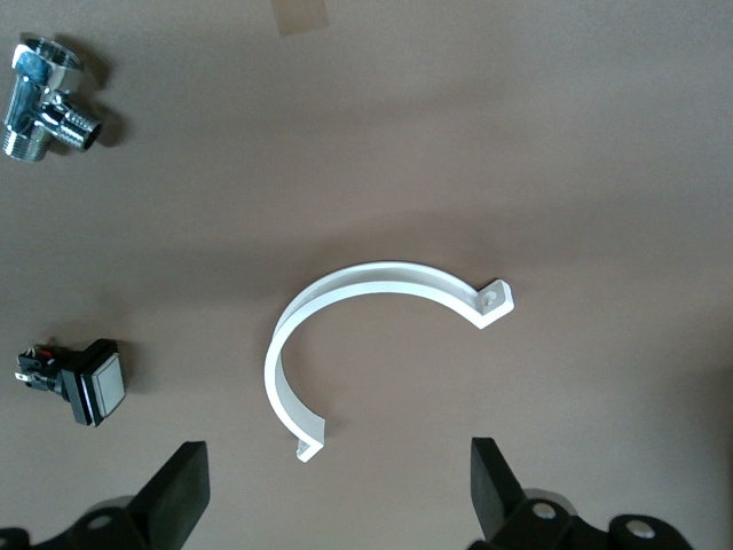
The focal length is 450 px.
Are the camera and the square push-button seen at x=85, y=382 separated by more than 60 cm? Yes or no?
No

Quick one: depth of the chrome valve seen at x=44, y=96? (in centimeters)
About 20.4 cm

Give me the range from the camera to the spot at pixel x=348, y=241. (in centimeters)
About 26.1 cm

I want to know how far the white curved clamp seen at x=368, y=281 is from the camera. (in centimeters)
About 25.6 cm

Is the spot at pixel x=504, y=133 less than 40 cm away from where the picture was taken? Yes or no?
Yes

